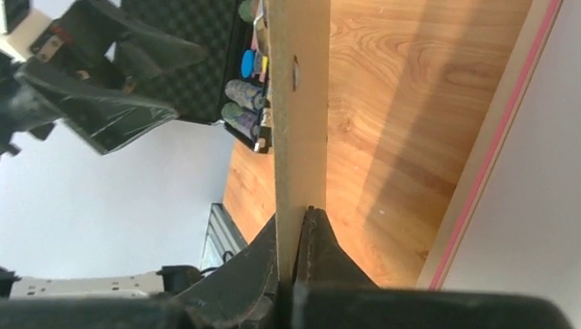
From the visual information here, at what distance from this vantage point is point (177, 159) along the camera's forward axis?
3.146 feet

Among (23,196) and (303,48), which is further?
(23,196)

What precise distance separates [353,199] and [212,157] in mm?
543

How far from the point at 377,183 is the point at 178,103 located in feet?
1.709

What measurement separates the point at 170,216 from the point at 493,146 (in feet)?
2.648

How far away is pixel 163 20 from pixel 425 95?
0.581m

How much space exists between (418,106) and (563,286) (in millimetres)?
203

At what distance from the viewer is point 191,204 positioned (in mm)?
1006

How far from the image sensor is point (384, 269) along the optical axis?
437 millimetres

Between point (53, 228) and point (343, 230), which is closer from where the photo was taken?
point (343, 230)

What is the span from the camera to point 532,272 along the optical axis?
0.948 ft

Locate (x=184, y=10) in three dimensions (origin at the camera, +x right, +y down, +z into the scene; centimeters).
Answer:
(-19.2, -28.1, 82.6)

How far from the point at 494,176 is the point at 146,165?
76.2 cm

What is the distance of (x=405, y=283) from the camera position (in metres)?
0.408

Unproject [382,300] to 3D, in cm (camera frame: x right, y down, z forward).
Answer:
(0.7, 1.0, 3.3)

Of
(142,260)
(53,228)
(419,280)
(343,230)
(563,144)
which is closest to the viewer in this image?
(563,144)

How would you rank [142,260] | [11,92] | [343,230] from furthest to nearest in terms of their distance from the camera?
[142,260] > [343,230] > [11,92]

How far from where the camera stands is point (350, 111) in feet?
1.722

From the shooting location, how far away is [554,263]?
277 mm

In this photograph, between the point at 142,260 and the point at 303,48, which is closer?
the point at 303,48

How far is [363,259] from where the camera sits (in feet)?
1.546

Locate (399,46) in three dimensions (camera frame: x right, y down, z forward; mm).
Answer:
(111, -120, 450)

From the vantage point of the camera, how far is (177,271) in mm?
696
